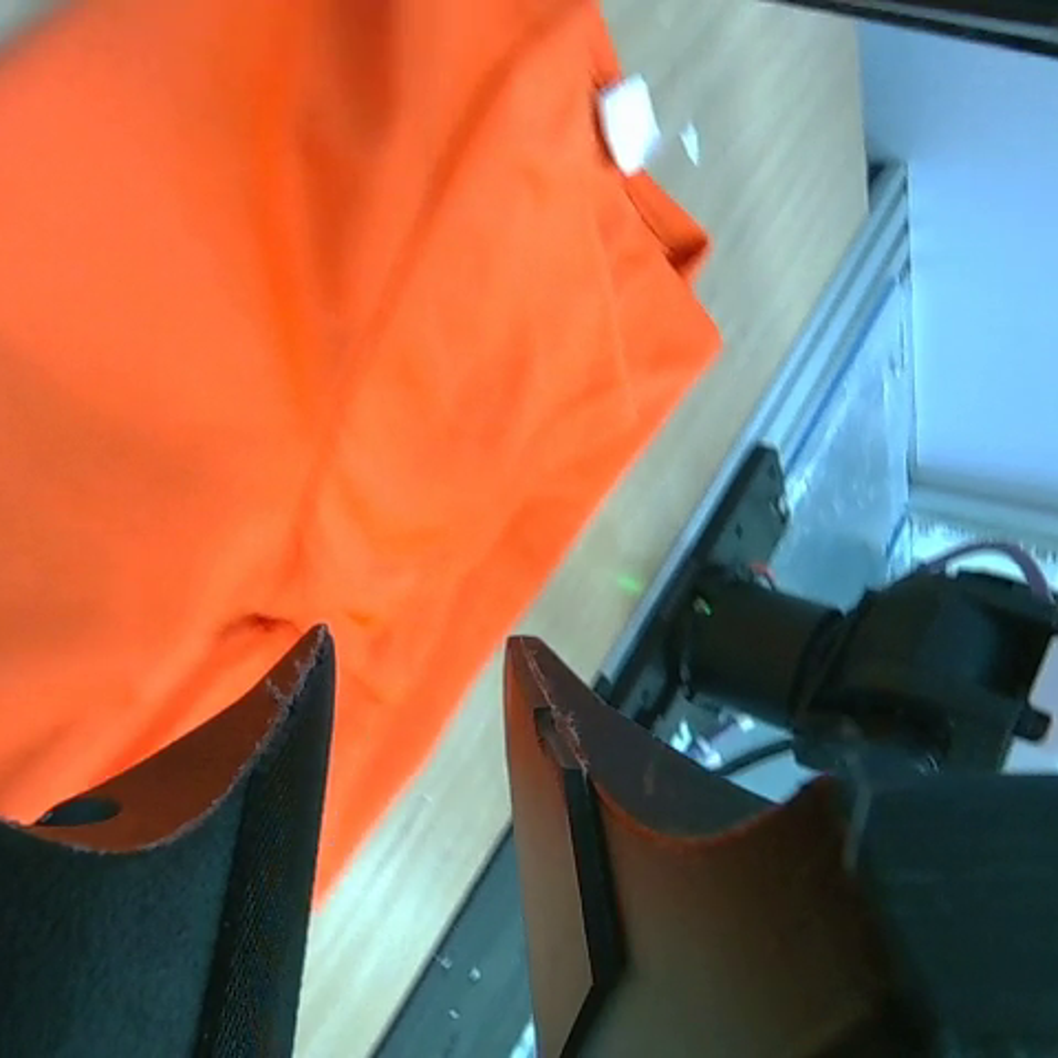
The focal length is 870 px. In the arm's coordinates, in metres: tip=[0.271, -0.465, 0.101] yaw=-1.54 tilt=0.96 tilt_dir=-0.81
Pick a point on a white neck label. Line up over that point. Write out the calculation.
White neck label: at (629, 122)
Where the gripper would land: (214, 558)
Gap right in the image ≈ 0.164 m
Gap up in the image ≈ 0.106 m
Image right, in the arm's axes = (cos(yaw), sin(yaw)) = (cos(-1.54), sin(-1.54)) = (0.031, -1.000)
Image up, in the arm's axes = (-sin(yaw), cos(yaw)) = (1.000, 0.031)
Move = gap right * image right + gap up * image up = 0.164 * (0.031, -1.000) + 0.106 * (1.000, 0.031) = (0.111, -0.161) m
Goal = tip + move = (0.271, -0.465) + (0.111, -0.161) = (0.382, -0.626) m
Distance to move = sqrt(0.111^2 + (-0.161)^2) = 0.196 m
Lined up already (within 0.02 m)? 0.196 >= 0.02, so no
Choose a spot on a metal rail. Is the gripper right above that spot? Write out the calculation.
Metal rail: at (827, 329)
Where the gripper would land: (214, 558)
Gap right in the image ≈ 0.409 m
Gap up in the image ≈ 0.029 m
Image right, in the arm's axes = (cos(yaw), sin(yaw)) = (cos(-1.54), sin(-1.54)) = (0.031, -1.000)
Image up, in the arm's axes = (-sin(yaw), cos(yaw)) = (1.000, 0.031)
Move = gap right * image right + gap up * image up = 0.409 * (0.031, -1.000) + 0.029 * (1.000, 0.031) = (0.042, -0.408) m
Goal = tip + move = (0.271, -0.465) + (0.042, -0.408) = (0.313, -0.873) m
Distance to move = sqrt(0.042^2 + (-0.408)^2) = 0.410 m
Lined up (within 0.02 m)? 0.410 >= 0.02, so no
